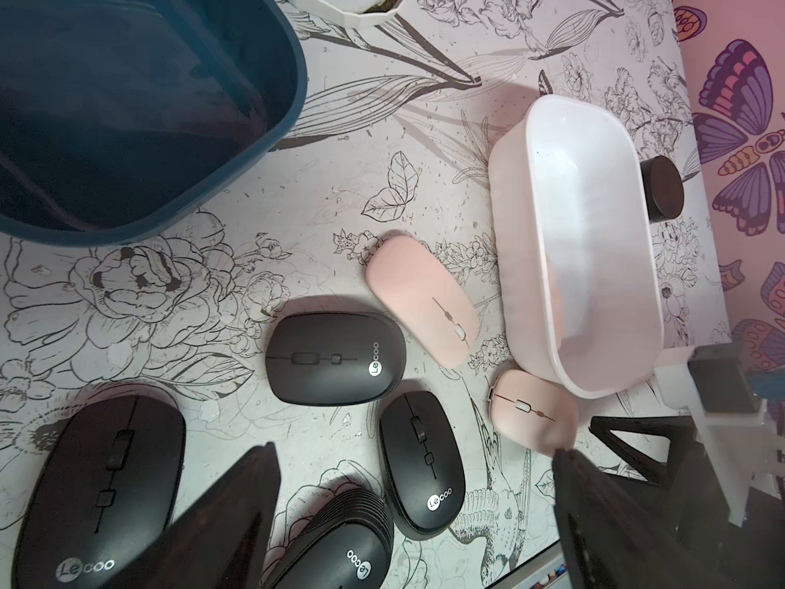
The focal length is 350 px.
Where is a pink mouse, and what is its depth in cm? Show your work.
Location: (408, 277)
Edge pixels: (379, 247), (472, 348)
Size in pixels = √((472 - 379)² + (348 - 247)²) = 137 px
Physical size ≈ 11.0 cm
Depth = focal length · physical size / size in pixels = 350 · 11.0 / 137 = 28.1 cm
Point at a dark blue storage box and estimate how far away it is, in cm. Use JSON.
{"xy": [118, 76], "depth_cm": 21.3}
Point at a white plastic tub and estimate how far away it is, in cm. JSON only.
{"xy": [572, 227], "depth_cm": 39.4}
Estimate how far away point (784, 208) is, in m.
0.530
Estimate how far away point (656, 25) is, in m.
0.567
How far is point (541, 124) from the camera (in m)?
0.328
